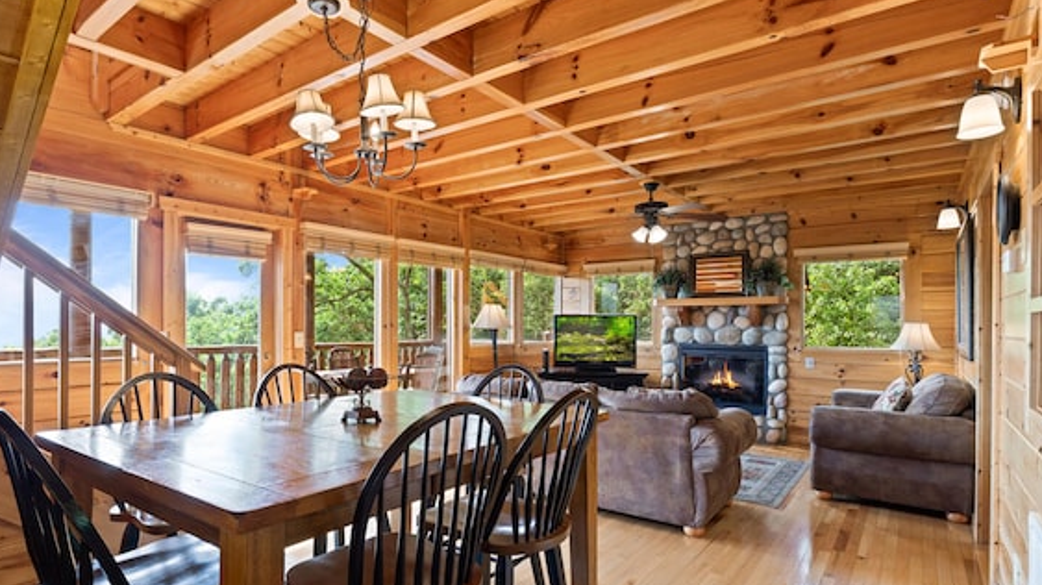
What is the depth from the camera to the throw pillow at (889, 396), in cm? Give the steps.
Edges: (872, 409), (905, 377)
True span parallel to the image plane ≈ 32.8 cm
Span in pixels = √((905 − 872)² + (409 − 377)²) = 46 px
Focal length ≈ 580 px
Distance = focal length × true span / span in pixels = 580 × 32.8 / 46 = 413.6 cm
